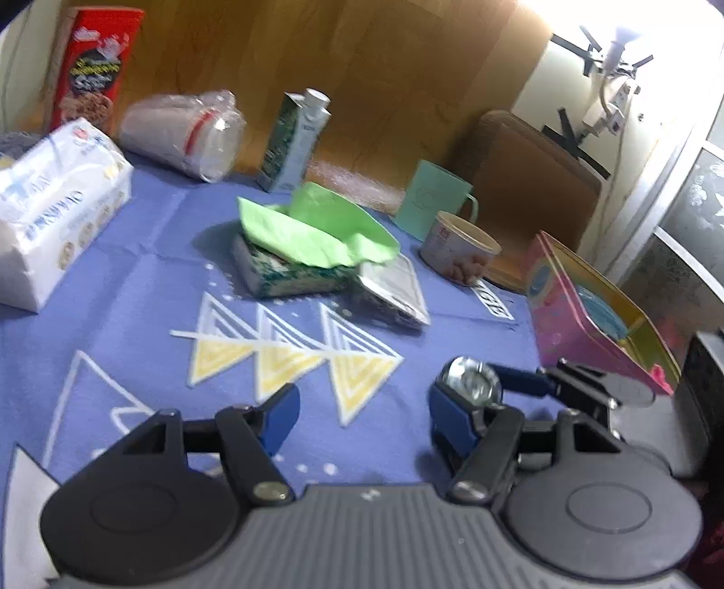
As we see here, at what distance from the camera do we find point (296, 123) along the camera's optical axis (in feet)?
1.074

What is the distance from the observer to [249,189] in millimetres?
356

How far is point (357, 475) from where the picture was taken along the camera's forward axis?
0.152 m

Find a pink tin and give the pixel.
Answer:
[588,312]

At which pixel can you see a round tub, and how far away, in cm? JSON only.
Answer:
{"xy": [459, 248], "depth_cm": 35.0}

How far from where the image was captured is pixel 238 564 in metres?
0.039

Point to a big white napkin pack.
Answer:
(54, 203)

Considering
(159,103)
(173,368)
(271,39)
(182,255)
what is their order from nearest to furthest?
(173,368) < (182,255) < (159,103) < (271,39)

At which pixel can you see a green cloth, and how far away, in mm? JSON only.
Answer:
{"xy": [316, 226], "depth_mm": 280}

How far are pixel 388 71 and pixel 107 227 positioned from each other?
15.82 inches

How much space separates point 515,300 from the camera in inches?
15.94

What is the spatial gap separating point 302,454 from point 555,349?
265 mm

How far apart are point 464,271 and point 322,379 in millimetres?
232

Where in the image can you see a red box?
(94, 68)

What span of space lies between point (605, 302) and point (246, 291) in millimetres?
615

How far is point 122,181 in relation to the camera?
0.635 feet

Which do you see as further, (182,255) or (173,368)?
(182,255)

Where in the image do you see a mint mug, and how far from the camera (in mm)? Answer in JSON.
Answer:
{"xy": [434, 199], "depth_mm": 421}

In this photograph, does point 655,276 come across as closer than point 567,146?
No

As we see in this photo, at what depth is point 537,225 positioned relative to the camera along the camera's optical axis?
22.28 inches

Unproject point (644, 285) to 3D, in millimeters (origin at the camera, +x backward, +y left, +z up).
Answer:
(-588, -631, 58)

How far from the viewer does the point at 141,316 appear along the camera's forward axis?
0.160m

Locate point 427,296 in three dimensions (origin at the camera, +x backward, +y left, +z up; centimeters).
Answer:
(-31.6, -5.4, 1.3)
